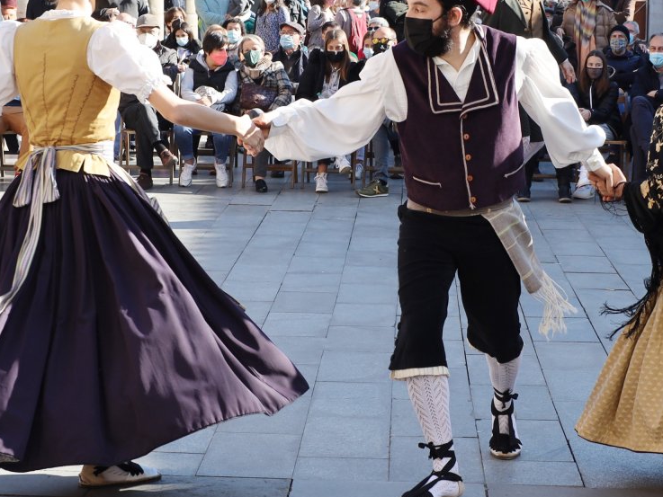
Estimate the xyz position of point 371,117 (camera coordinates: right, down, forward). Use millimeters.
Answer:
(142, -460, 4650)

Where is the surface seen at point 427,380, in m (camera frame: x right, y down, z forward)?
(0.33, 0.45, 4.56)

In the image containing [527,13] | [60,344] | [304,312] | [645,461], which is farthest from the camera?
[527,13]

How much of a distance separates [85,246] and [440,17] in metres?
1.40

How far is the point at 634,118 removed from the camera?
38.9ft

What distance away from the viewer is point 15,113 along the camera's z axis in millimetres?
9534

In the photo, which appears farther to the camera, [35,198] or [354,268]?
[354,268]

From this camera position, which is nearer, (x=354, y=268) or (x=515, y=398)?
(x=515, y=398)

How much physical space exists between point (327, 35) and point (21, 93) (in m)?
8.24

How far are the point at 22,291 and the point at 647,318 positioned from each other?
212 centimetres

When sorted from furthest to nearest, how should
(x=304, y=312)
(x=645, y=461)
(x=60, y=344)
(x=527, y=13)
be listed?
(x=527, y=13), (x=304, y=312), (x=645, y=461), (x=60, y=344)

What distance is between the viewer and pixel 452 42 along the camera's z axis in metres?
4.50

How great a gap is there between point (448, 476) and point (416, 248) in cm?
79

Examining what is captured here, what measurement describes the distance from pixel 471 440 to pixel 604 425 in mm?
687

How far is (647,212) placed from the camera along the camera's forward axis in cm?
463

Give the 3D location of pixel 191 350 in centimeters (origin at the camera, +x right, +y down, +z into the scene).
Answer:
(-44, 32, 418)

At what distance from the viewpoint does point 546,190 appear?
12522 mm

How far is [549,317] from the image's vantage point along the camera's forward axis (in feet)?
16.4

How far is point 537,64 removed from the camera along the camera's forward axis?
15.3ft

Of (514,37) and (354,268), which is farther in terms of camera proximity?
(354,268)

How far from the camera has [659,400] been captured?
178 inches

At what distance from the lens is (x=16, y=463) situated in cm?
403

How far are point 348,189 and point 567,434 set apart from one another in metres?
7.40
